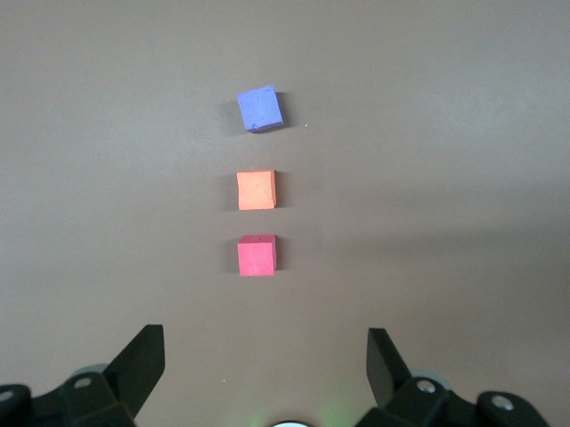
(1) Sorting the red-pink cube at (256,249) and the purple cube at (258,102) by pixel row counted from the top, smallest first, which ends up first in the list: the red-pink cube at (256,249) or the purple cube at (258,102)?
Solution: the purple cube
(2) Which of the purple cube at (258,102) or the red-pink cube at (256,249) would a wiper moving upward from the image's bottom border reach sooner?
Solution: the red-pink cube
